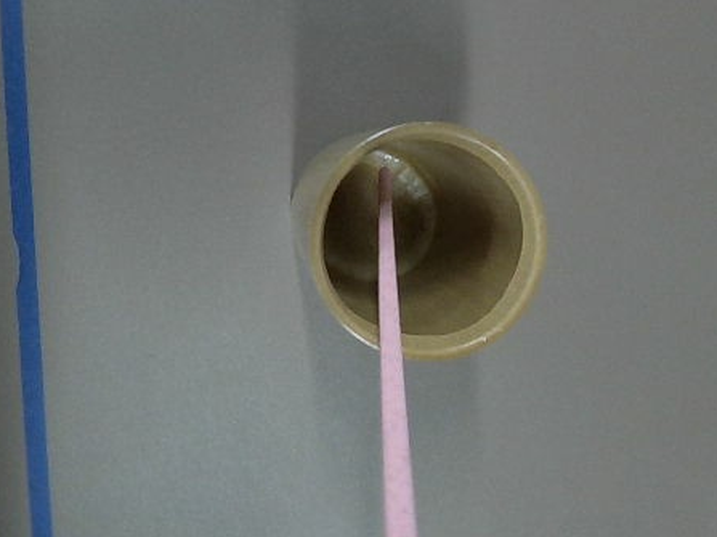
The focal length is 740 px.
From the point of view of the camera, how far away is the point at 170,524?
38.1 cm

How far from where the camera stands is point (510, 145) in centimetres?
37.8

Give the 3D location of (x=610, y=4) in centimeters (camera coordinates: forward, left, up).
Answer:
(37.4, -12.9, 13.5)

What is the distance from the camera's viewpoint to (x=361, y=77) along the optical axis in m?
0.362

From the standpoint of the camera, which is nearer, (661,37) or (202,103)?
(202,103)

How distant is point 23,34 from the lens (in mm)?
336

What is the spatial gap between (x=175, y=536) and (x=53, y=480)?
0.219 feet

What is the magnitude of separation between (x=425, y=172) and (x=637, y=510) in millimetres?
226

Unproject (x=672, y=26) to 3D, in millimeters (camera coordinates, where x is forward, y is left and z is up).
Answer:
(381, -163, 126)

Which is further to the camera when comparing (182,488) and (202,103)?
(182,488)

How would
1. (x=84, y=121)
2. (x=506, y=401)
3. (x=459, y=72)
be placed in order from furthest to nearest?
(x=506, y=401)
(x=459, y=72)
(x=84, y=121)

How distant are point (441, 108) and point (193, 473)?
0.731 feet

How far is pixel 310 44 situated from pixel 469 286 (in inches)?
5.83

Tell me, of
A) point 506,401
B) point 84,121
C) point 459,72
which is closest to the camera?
point 84,121

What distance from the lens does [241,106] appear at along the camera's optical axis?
0.355 meters

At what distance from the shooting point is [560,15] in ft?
1.219

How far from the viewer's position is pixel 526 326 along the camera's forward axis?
15.49 inches

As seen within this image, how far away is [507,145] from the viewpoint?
378 millimetres

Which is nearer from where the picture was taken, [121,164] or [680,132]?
[121,164]

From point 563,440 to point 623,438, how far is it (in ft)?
0.111

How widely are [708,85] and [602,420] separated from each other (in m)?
0.187

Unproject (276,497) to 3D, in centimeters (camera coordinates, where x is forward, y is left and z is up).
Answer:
(38.7, 4.2, -11.7)

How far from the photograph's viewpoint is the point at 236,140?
357 mm
